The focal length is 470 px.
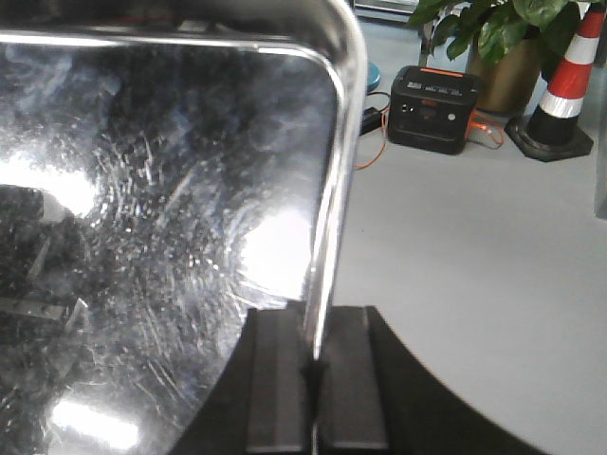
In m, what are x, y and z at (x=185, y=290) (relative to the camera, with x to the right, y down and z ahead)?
(-0.040, 0.026, 0.159)

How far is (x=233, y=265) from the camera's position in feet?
0.520

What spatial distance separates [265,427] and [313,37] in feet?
0.459

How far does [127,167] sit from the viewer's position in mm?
183

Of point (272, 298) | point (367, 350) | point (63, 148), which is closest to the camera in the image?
point (367, 350)

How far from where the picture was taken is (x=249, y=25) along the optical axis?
0.183m

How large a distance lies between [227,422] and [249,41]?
0.152 m

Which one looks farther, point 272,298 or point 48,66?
point 48,66

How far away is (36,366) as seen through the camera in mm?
161

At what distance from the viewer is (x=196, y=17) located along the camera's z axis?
0.622ft

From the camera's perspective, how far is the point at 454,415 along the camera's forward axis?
0.229 ft

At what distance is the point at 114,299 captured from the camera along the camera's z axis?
16.1 centimetres

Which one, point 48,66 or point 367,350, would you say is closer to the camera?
point 367,350

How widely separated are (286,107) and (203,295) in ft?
0.244

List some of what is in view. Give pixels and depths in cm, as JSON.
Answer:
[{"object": "tray", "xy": [162, 209], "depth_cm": 17.3}]

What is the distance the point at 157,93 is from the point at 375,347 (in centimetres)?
14.3

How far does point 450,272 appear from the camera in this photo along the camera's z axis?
1165 millimetres

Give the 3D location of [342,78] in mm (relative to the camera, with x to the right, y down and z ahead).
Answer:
(15, -50, 174)
